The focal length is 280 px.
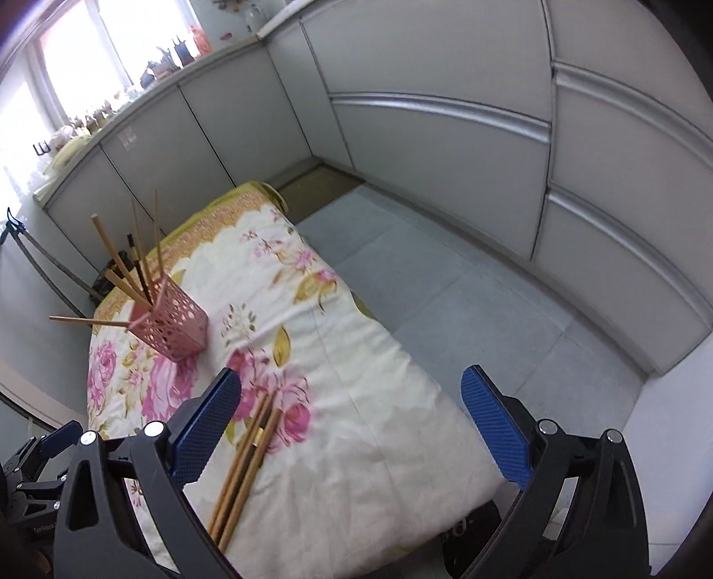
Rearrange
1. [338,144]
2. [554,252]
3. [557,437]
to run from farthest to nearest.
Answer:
[338,144] > [554,252] > [557,437]

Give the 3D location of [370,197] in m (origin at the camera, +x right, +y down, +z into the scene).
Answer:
(0.070, -0.367, 0.995)

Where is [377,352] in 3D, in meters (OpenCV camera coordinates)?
(0.025, 0.056, 0.264)

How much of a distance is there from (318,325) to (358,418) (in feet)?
0.384

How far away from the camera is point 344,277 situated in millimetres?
785

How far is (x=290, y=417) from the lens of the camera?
24.7 cm

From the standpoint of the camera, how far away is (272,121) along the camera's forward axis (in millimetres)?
1023

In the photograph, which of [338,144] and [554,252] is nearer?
[554,252]

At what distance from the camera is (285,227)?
0.459 m

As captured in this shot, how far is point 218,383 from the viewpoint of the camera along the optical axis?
0.301ft

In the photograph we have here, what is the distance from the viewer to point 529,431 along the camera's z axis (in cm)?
6.4

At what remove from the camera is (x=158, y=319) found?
0.278m

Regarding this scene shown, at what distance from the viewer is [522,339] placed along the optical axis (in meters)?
0.518

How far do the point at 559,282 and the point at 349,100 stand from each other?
0.759 m

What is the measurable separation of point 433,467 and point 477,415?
0.421 feet

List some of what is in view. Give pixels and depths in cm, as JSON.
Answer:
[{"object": "grey floor tiles", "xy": [468, 311], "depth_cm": 60.4}]

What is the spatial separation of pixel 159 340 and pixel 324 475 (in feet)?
0.894
